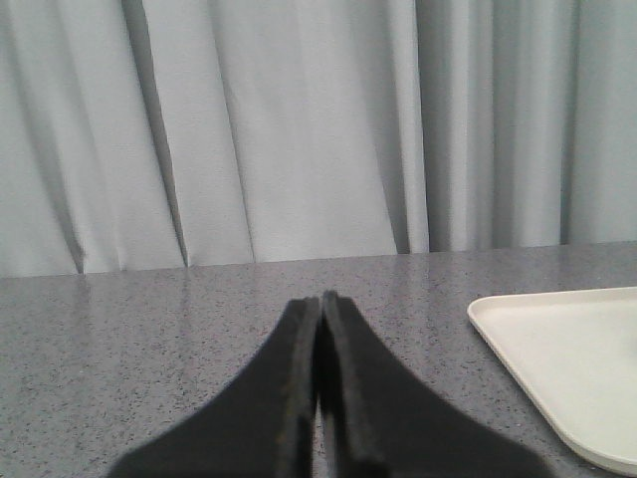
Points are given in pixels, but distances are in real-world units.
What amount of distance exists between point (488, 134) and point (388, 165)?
139 mm

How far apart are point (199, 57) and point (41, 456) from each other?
0.445 m

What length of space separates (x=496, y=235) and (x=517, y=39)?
257 millimetres

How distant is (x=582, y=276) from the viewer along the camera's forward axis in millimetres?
519

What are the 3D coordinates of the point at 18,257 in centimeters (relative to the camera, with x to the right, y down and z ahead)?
(-39.3, 5.3, 64.3)

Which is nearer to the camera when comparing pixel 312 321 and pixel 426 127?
pixel 312 321

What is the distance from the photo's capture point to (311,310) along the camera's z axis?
0.364ft

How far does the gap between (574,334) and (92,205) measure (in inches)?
22.14

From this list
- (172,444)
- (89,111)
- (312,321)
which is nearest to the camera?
(172,444)

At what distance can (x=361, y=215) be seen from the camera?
2.080 feet

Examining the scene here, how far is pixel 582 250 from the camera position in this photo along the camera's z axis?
23.89 inches

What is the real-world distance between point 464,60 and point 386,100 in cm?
10.5

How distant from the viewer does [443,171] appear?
65.6 cm

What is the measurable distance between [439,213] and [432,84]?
0.566ft

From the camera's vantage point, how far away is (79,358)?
16.03 inches

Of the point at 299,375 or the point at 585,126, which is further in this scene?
the point at 585,126

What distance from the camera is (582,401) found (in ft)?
0.984

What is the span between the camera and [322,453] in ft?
0.913

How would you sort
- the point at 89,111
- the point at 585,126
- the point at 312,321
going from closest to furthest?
the point at 312,321
the point at 89,111
the point at 585,126

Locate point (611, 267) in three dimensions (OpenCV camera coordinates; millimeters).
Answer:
(321, 55, 540)

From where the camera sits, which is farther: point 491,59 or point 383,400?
point 491,59

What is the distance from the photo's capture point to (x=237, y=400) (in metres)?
0.073

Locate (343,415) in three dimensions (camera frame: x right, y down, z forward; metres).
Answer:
(0.004, 0.031, 0.077)
